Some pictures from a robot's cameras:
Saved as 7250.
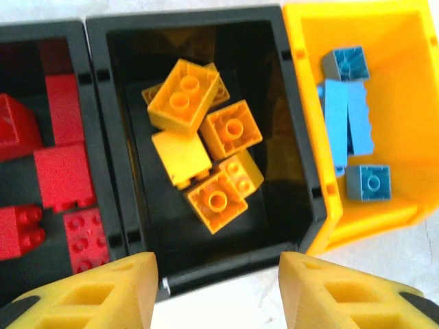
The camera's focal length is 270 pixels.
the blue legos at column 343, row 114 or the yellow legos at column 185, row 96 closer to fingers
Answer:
It's the yellow legos that's closer.
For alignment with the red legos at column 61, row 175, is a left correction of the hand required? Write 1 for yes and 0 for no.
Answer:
1
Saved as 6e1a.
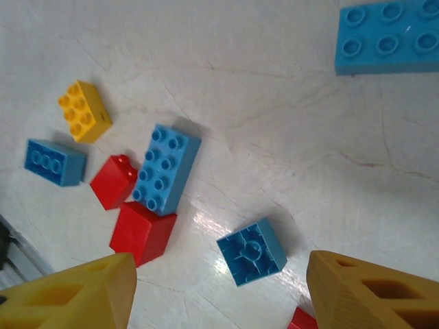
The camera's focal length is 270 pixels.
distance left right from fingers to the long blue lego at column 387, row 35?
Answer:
That's 8.3 cm to the right.
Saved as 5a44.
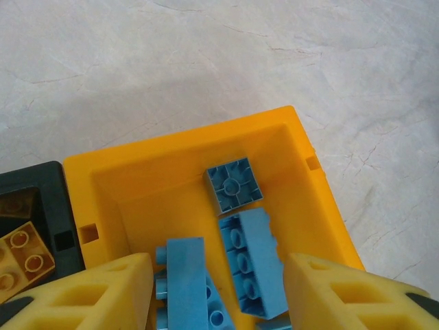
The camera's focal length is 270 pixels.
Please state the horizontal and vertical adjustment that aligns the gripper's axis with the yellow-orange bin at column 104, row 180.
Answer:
About 5.5 cm to the left and 0.9 cm up.
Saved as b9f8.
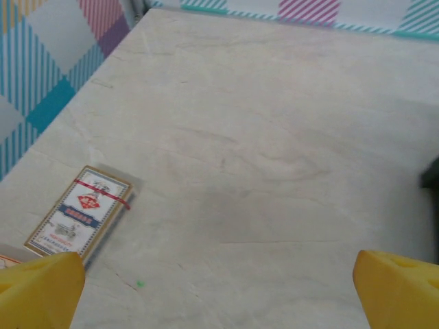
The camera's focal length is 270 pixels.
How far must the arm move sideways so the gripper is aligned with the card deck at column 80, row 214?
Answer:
Should be 12.1 cm to the left.
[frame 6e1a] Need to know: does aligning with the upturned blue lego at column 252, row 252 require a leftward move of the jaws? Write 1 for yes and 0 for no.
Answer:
0
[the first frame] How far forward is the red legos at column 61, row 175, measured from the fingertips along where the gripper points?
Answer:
9.3 cm along the approach axis.
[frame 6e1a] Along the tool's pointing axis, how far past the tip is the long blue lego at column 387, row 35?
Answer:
The long blue lego at column 387, row 35: 7.9 cm.
